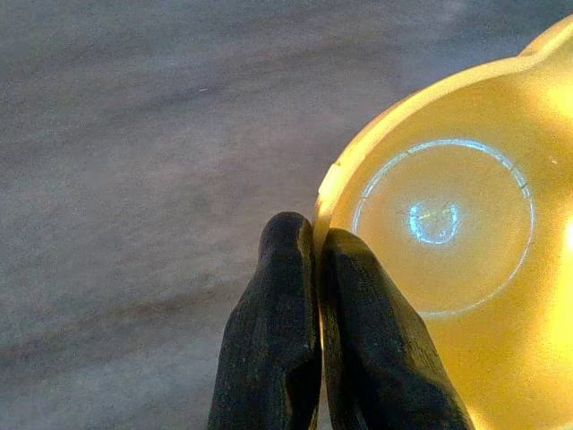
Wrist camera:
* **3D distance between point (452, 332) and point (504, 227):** 4.6 cm
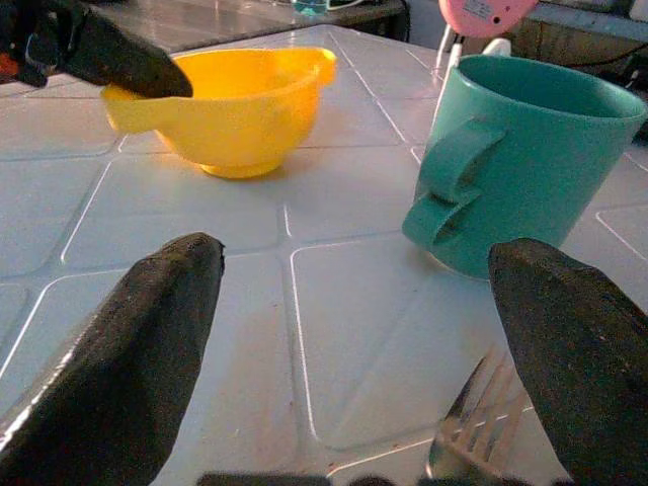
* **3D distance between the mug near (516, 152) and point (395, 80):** 35.4 cm
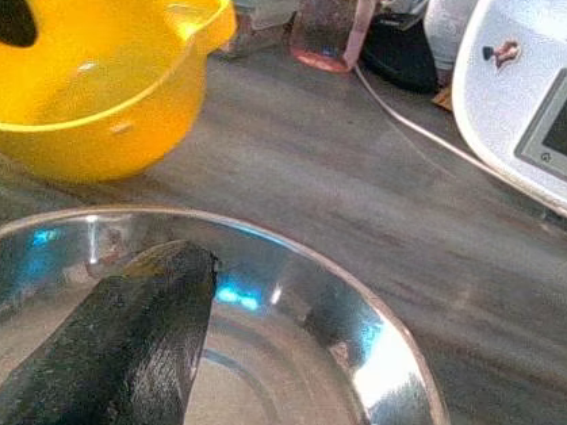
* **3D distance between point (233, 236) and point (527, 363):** 15.0 cm
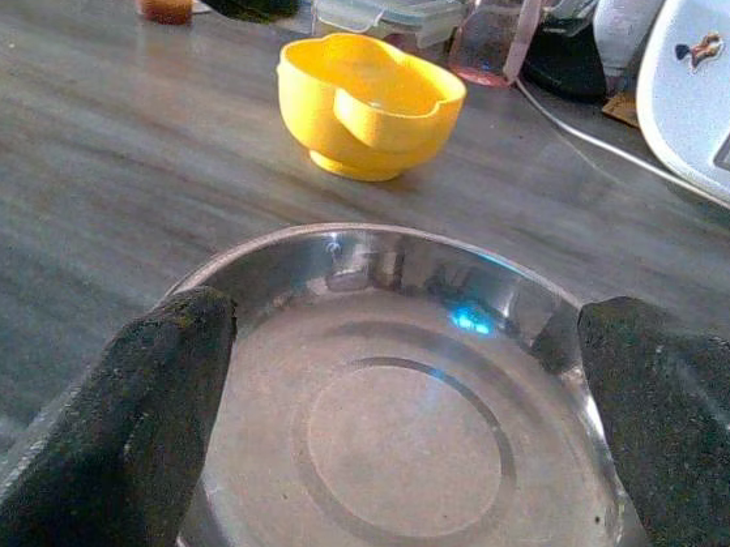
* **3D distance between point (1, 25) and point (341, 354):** 41.1 cm
